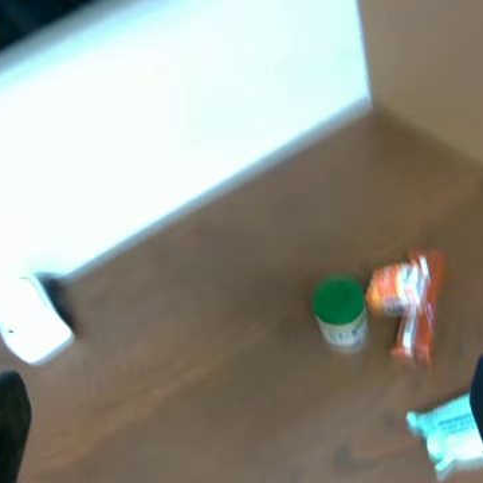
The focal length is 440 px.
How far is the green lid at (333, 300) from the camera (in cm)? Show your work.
True size ≈ 6.3 cm
Edge pixels: (313, 300), (362, 300)
Apparent size = 362 - 313 = 49 px
Distance from the camera = focal length * true size / apparent size = 440 * 6.3 / 49 = 56.6 cm
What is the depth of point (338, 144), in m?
0.876
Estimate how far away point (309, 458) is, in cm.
52.7
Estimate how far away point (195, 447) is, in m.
0.575
